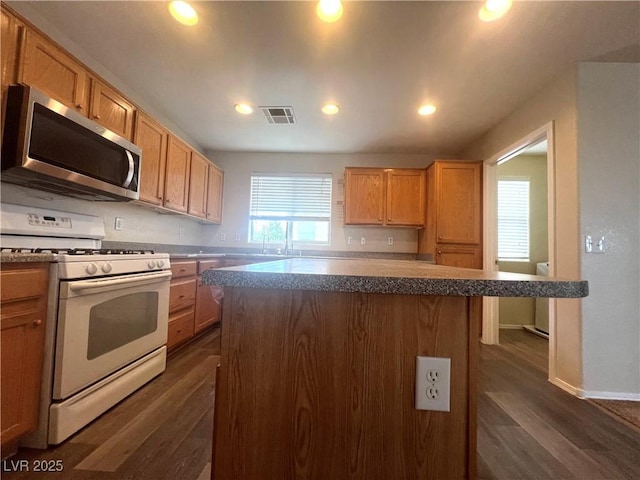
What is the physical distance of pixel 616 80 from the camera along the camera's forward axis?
2.14 metres

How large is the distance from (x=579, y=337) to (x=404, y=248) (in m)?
2.26

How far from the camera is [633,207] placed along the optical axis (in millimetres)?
2082

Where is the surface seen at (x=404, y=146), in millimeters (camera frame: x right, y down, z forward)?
(1118, -1237, 3893)

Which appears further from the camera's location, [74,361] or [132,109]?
[132,109]

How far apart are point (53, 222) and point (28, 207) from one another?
0.17 m

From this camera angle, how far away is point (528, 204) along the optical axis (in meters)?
4.19

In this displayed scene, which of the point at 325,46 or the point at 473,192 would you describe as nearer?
the point at 325,46

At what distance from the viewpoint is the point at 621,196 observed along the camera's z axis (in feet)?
6.84

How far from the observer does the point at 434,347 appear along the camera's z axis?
699mm

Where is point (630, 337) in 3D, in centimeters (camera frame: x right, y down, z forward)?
(217, 68, 206)

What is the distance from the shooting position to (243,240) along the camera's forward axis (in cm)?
427

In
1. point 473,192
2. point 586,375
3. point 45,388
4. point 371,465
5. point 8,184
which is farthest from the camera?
point 473,192

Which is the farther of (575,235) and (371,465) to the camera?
(575,235)

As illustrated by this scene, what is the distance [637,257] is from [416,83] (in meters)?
2.04

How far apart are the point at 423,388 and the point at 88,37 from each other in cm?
285

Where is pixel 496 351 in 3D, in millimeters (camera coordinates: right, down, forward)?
(1842, 1164, 3070)

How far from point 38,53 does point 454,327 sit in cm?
238

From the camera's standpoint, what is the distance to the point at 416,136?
11.6ft

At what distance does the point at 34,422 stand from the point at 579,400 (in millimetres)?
3158

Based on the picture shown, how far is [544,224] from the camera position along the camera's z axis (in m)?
4.14

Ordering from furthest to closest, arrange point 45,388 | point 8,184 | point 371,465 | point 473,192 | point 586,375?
point 473,192
point 586,375
point 8,184
point 45,388
point 371,465

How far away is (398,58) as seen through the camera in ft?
6.97
